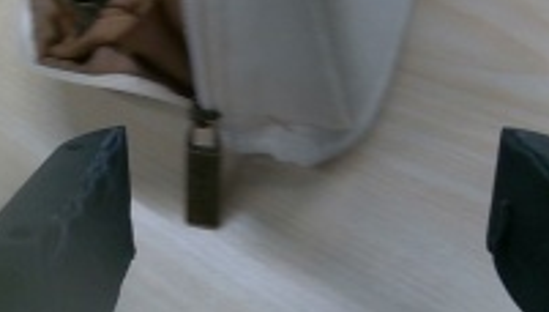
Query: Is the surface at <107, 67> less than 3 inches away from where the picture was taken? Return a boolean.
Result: false
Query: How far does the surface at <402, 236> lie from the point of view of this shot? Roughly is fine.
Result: about 6 inches
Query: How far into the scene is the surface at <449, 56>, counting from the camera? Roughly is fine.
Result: about 7 inches
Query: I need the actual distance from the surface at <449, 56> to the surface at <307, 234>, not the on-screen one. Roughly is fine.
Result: about 3 inches
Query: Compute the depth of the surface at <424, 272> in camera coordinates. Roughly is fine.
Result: about 6 inches
